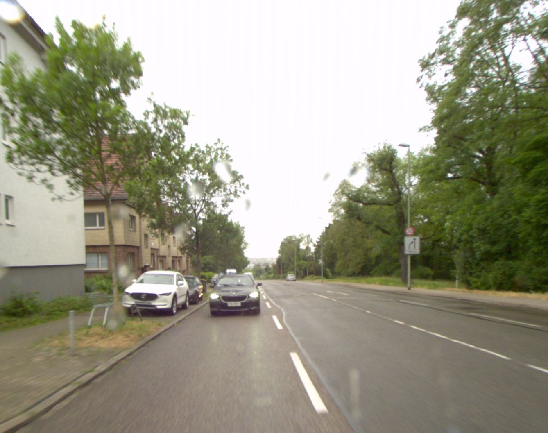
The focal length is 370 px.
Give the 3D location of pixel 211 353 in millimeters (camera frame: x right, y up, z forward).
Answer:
(-1312, -2829, 7302)

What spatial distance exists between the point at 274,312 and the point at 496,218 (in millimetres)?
16901

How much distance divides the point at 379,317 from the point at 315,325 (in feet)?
8.82

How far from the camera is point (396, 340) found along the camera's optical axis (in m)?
8.62

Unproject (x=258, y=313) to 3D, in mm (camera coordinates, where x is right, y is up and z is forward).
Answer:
(-649, -3853, 14391)

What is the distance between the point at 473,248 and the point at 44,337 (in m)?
26.1

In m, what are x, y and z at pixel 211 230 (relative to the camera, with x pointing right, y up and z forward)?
(-4.25, -0.96, 24.48)

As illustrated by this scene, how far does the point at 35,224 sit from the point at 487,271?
25.1 metres

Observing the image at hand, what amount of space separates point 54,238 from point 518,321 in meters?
17.0

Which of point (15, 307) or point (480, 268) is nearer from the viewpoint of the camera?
point (15, 307)

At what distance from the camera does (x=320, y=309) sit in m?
15.5

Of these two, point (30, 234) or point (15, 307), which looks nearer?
point (15, 307)

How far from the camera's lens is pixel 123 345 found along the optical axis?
25.3 feet

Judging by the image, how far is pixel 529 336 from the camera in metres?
9.34

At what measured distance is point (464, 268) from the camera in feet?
86.6

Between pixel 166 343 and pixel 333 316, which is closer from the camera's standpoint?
pixel 166 343

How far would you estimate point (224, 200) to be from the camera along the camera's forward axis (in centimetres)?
2335

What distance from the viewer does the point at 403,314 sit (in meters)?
13.4

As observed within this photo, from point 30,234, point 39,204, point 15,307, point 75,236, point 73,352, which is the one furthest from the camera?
point 75,236

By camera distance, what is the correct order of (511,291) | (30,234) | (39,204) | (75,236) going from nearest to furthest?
1. (30,234)
2. (39,204)
3. (75,236)
4. (511,291)

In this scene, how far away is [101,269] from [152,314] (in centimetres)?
1150

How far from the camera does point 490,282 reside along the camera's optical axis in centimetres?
2366

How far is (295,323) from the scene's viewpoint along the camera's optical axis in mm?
11681
